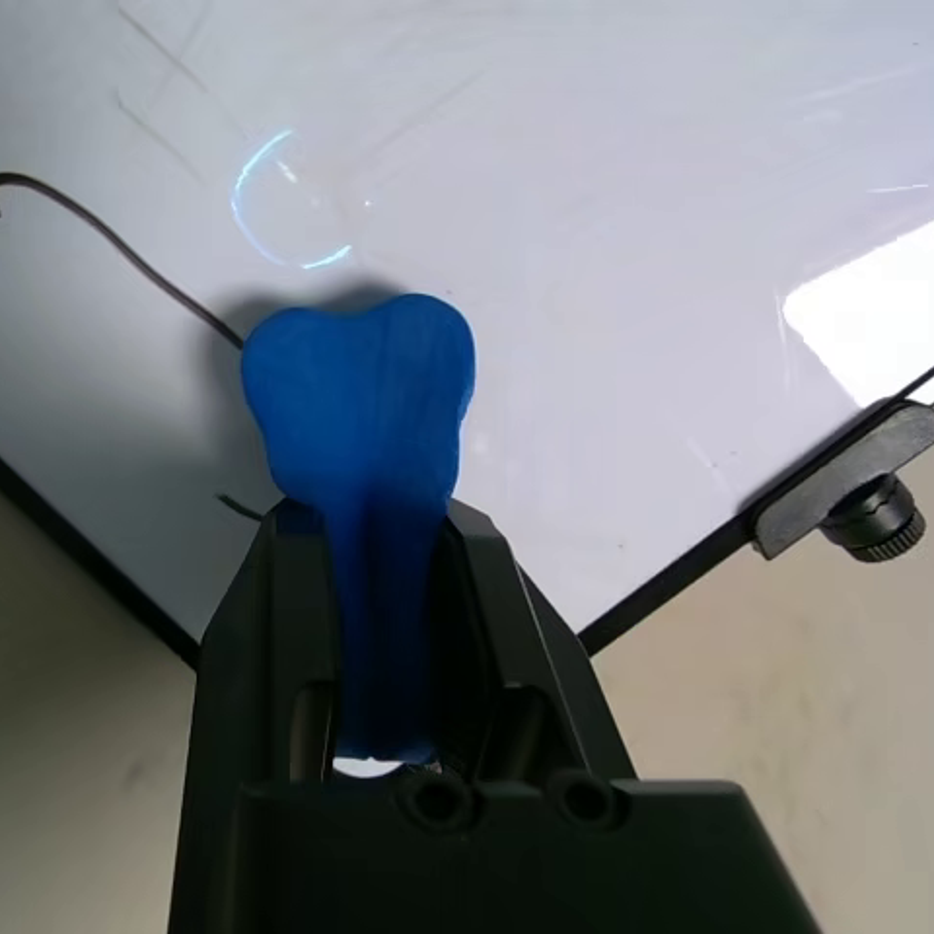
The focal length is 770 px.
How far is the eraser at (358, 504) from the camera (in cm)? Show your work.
Physical span: about 7.0 cm
Edge pixels: (358, 310), (358, 755)
Apparent span = 755 - 310 = 445 px
Distance from the camera = focal length * physical span / apparent span = 770 * 7.0 / 445 = 12.1 cm
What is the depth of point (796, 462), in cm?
13.7
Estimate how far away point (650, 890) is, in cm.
6.0
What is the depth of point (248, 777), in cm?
7.6
